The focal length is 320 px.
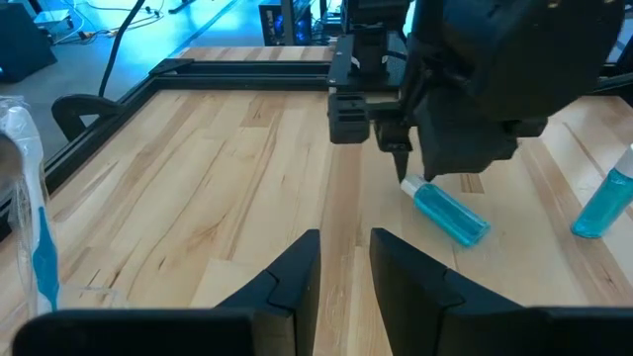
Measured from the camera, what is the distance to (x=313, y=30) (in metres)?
2.434

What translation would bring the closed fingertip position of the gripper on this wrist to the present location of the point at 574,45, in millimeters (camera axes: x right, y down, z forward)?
(105, -80, 33)

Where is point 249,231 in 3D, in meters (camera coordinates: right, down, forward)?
(-0.068, 0.050, 0.316)

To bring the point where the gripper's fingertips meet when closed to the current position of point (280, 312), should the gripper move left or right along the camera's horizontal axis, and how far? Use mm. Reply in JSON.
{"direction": "left", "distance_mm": 17}

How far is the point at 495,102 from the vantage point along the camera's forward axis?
16.1cm

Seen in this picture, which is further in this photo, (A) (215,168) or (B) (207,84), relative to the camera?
(B) (207,84)

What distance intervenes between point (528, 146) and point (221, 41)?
293.6 centimetres

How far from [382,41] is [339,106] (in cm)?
24.2

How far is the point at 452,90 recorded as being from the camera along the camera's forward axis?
228 mm

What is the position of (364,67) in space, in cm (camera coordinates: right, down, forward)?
(7.1, -17.4, 49.2)

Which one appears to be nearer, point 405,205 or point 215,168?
point 405,205

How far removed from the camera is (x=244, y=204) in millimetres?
344

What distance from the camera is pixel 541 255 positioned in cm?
27.8

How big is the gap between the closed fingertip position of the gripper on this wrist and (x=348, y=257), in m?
0.187

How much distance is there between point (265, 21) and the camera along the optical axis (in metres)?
2.106

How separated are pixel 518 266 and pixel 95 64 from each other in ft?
11.341

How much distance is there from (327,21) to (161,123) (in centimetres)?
229.8

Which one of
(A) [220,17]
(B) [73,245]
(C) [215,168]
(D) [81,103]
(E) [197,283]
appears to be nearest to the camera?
(E) [197,283]

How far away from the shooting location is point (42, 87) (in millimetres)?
2508

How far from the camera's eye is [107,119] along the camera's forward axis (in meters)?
0.460

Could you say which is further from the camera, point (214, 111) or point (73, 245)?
point (214, 111)

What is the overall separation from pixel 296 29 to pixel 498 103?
171.0cm

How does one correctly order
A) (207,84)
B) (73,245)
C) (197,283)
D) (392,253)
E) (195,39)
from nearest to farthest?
1. (392,253)
2. (197,283)
3. (73,245)
4. (207,84)
5. (195,39)

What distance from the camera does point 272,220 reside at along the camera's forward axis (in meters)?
0.326

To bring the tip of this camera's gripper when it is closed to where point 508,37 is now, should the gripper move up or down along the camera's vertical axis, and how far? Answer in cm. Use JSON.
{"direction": "up", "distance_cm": 8.2}

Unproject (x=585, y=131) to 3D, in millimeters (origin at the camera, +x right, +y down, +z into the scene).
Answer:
(339, -64, 402)

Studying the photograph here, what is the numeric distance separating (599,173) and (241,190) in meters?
0.394
